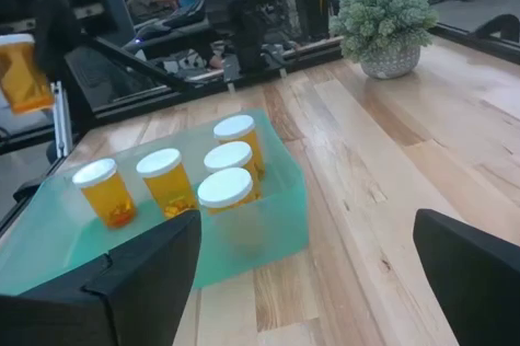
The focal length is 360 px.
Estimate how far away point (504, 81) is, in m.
0.465
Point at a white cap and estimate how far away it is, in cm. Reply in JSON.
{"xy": [226, 186], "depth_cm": 27.5}
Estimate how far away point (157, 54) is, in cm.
116.0
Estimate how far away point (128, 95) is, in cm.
78.0
